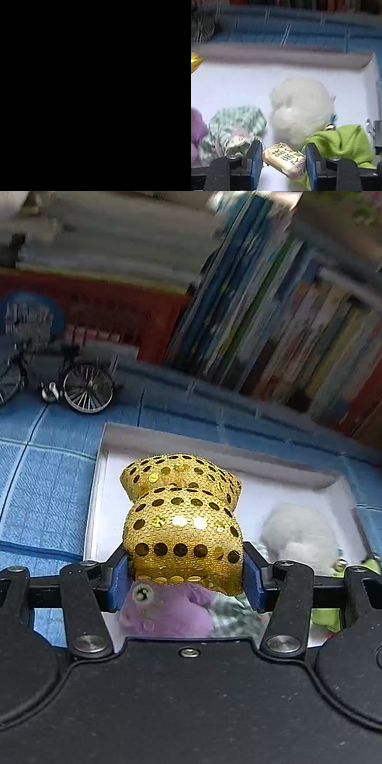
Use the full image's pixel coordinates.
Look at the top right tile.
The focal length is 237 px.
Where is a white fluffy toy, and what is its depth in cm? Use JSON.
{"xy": [302, 107], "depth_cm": 26.4}
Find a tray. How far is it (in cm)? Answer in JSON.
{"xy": [371, 91], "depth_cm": 30.1}
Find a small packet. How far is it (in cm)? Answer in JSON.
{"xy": [286, 162], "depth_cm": 13.0}
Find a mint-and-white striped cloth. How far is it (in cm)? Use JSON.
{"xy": [235, 131], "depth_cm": 23.7}
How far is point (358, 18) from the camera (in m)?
0.44
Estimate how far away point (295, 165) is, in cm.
12.7
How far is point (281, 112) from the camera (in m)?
0.27
